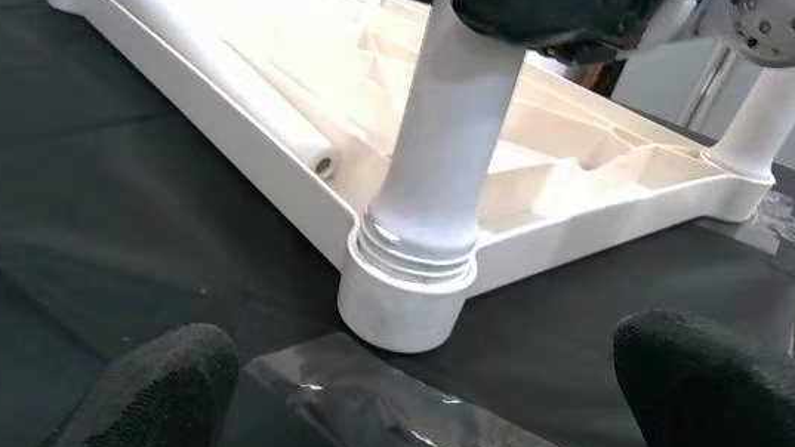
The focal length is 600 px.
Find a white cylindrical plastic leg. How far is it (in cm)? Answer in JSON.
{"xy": [780, 96], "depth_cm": 44.9}
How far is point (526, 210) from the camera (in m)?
0.408
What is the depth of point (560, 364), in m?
0.289
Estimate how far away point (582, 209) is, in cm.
33.5
